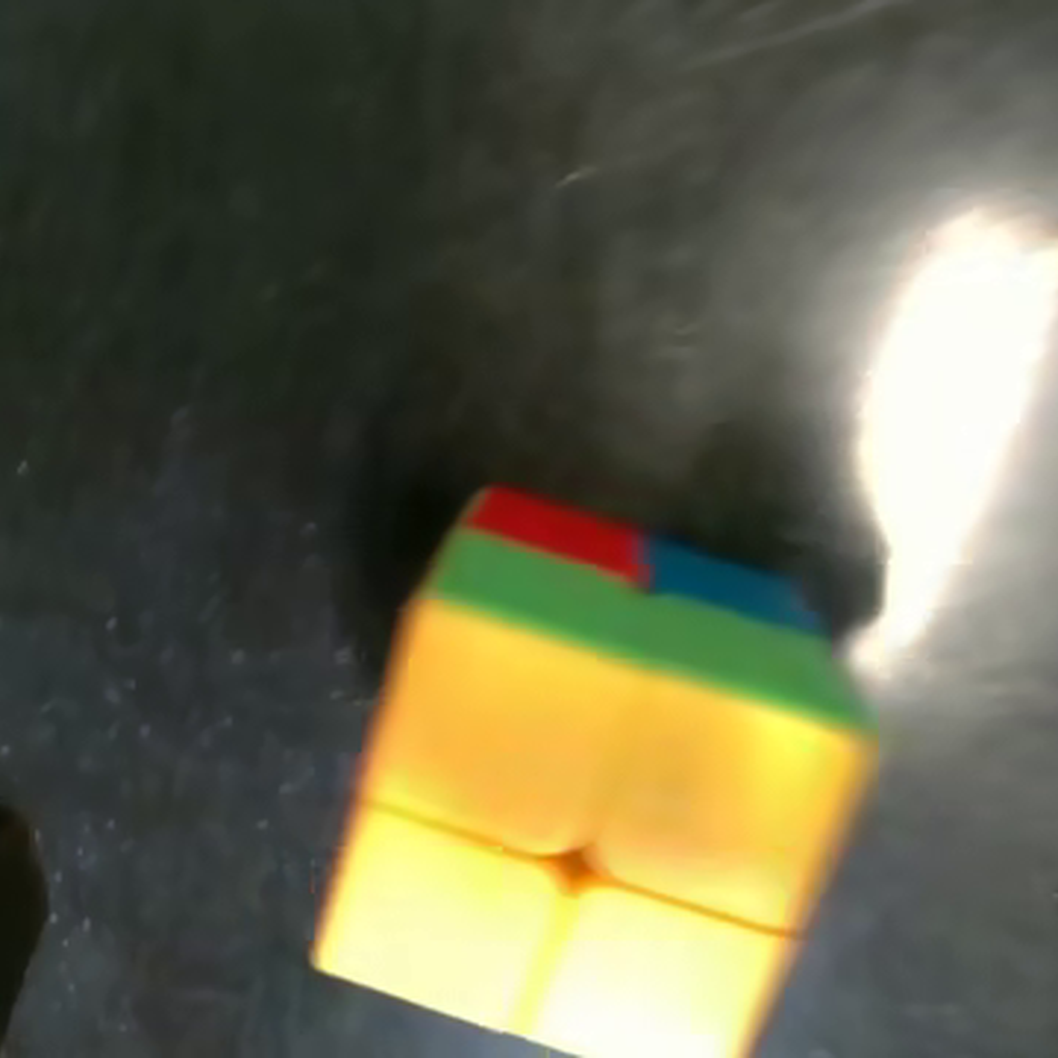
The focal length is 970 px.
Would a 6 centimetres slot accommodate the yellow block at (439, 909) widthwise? Yes.
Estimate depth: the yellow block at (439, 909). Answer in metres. 0.109 metres.
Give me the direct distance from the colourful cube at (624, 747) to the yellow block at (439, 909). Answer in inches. 1.2 inches.
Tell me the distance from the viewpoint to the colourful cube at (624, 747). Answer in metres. 0.102 metres.
